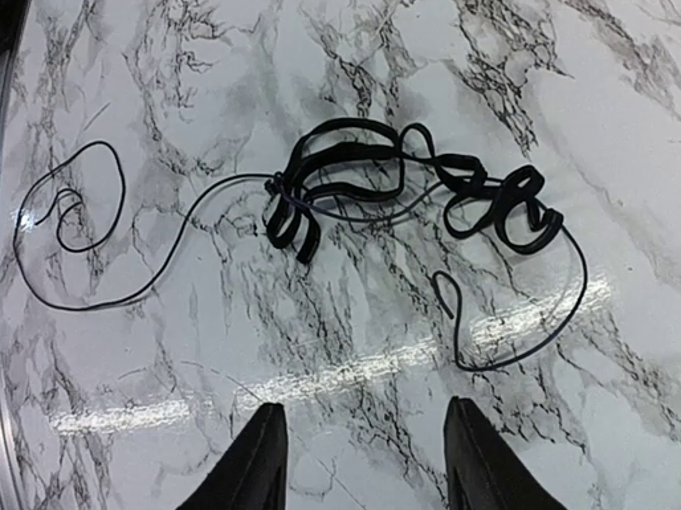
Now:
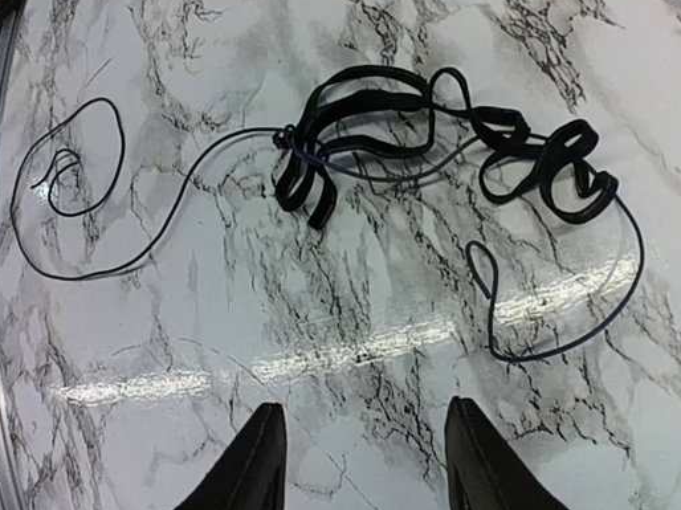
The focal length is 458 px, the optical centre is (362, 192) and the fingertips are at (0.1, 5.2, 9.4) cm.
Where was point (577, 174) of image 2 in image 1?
[529, 211]
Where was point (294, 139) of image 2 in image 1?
[283, 185]
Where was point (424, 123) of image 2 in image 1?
[396, 169]
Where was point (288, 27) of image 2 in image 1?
[273, 80]
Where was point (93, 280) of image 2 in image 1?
[98, 310]
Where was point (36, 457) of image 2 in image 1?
[43, 477]
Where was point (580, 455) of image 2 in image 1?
[541, 452]
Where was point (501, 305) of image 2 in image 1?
[465, 325]
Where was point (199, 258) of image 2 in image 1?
[198, 290]
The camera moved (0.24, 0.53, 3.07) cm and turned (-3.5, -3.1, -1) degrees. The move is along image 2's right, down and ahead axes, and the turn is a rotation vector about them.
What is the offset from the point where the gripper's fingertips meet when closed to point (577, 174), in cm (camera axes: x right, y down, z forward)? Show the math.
Match in image 1: (529, 211)
Lens distortion: too large to triangulate
Estimated depth ~ 18.0 cm
Right of the camera ~ 9.1 cm
Down from the camera ~ -0.8 cm
From the fingertips = (right, down, depth) - fingertips = (9.1, -0.8, 18.0) - (0.1, 5.2, 9.4) = (9.0, -6.0, 8.6) cm
Is that point where the fingertips would close? no
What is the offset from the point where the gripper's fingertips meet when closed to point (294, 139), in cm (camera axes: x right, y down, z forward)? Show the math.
Match in image 1: (283, 185)
Lens distortion: small
With the camera's turn undone = (283, 185) rotated by (3.5, 3.1, 1) degrees = (308, 156)
Shift in y = 156 - 139 = 17 px
Pixels from centre = 156 - 192 = -36 px
Depth = (focal length * move down - pixels from centre * move ahead) / shift = (458 * 0.53 - (-36) * 3.07) / 17 = (242.74 - (-110.52)) / 17 = 353.26 / 17 = 20.8 cm
Right of the camera = (x - centre x) * depth / focal length = (294 - 362) * 20.8 / 458 = -3.1 cm
Down from the camera = (y - centre y) * depth / focal length = (139 - 192) * 20.8 / 458 = -2.4 cm
From the fingertips = (right, down, depth) - fingertips = (-3.1, -2.4, 20.8) - (0.1, 5.2, 9.4) = (-3.2, -7.6, 11.4) cm
Is that point where the fingertips would close? no
